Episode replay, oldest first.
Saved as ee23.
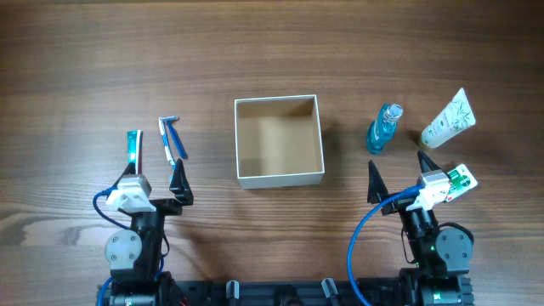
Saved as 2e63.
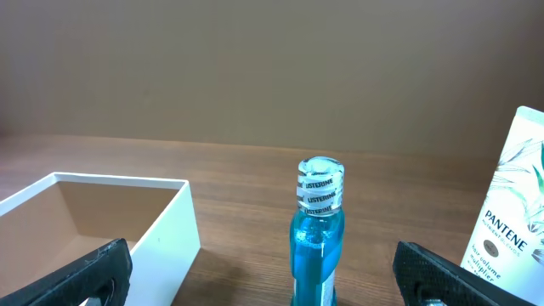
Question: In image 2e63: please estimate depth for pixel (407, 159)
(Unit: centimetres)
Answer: 56.5 cm.

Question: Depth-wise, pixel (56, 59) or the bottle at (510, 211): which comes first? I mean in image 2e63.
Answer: The bottle at (510, 211).

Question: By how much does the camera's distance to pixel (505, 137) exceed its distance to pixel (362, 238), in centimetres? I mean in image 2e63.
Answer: 16.6 cm.

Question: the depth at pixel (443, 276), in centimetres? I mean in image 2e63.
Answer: 7.0 cm.

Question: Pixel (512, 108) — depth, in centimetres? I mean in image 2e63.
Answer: 50.8 cm.

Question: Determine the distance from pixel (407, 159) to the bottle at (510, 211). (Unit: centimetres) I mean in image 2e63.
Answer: 42.0 cm.

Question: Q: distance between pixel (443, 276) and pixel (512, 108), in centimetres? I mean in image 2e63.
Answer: 60.9 cm.

